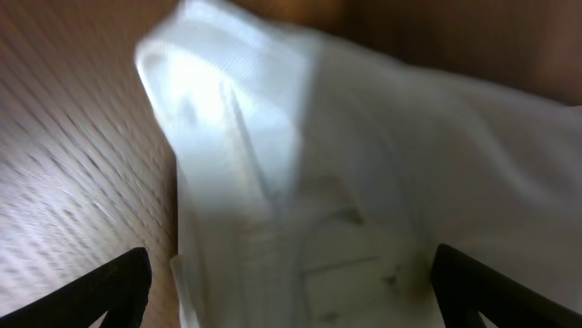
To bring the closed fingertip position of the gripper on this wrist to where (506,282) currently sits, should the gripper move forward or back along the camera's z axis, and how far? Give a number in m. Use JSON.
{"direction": "back", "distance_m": 0.026}

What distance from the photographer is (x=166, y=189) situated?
11.0cm

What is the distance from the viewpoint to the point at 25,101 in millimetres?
95

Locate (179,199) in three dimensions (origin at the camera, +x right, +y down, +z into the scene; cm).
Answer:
(-4.1, 1.4, 11.2)

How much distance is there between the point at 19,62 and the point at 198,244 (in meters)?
0.08

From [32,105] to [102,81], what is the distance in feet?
0.07

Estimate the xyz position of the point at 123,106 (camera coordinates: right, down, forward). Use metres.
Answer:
(-0.058, -0.020, 0.103)

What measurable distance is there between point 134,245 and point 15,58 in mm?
72

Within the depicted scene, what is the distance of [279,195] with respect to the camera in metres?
0.11

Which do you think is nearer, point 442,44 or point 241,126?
point 241,126

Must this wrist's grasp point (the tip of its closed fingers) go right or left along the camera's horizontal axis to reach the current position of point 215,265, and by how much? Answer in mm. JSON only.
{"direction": "left", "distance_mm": 28}

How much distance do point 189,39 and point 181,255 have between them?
0.08 meters

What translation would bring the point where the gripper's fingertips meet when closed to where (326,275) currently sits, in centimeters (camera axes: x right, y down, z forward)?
(1.5, 0.9, 2.1)

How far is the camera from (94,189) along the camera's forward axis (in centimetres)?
10.5

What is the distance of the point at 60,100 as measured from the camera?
98 millimetres

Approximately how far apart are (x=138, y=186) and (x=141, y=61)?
0.04 m

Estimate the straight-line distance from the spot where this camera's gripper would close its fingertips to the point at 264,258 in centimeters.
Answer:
2.0

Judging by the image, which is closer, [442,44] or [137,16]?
[137,16]

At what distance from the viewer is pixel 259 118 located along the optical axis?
0.360 ft

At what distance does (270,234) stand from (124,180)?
0.188 feet

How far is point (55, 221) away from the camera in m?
0.10

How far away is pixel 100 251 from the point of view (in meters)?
0.11

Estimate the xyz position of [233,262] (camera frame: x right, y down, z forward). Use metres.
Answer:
(-0.021, 0.038, 0.113)

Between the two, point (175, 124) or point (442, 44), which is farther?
point (442, 44)

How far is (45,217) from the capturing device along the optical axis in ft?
0.33
